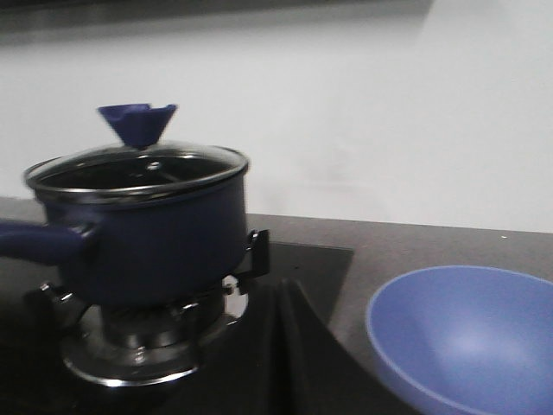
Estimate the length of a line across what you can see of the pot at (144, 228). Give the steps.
Real size ≈ 14.4 cm
Edges: (43, 204), (244, 206)
Apparent size = √((244 - 43)² + (206 - 204)²) = 201 px
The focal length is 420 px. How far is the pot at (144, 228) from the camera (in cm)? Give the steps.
Distance from the camera = focal length × real size / apparent size = 420 × 14.4 / 201 = 30.1 cm
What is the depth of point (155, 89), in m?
0.643
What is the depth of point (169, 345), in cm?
34.6
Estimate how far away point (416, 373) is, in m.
0.304
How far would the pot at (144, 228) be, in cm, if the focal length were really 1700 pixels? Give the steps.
Distance from the camera = focal length × real size / apparent size = 1700 × 14.4 / 201 = 121.8 cm
